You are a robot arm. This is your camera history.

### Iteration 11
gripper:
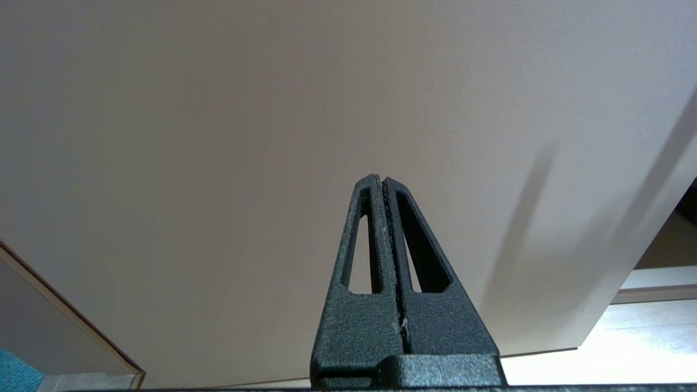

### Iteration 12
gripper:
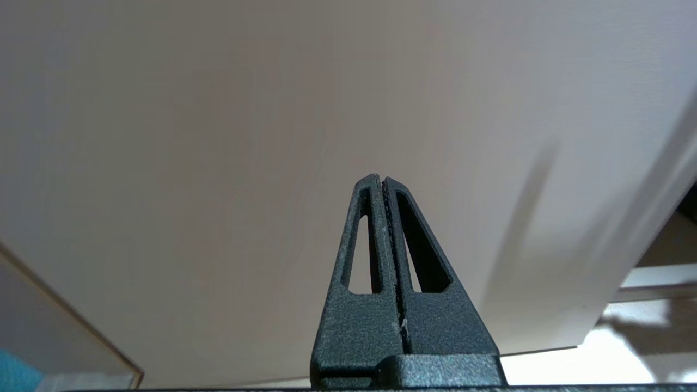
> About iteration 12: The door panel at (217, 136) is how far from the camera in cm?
approximately 40.8 centimeters
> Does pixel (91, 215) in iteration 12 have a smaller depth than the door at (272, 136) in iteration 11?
no
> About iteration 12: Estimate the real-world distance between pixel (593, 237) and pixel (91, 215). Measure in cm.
approximately 73.6 centimeters
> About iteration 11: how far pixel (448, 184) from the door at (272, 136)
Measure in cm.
approximately 23.2 centimeters
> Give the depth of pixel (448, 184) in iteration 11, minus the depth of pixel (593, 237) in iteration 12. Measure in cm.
-8.0 centimeters
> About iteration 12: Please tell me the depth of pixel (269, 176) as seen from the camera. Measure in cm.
approximately 44.7 centimeters
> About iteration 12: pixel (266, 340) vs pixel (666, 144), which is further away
pixel (266, 340)
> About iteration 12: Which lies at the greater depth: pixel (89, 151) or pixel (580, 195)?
pixel (580, 195)
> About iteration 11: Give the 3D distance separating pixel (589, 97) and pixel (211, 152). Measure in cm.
approximately 43.8 centimeters
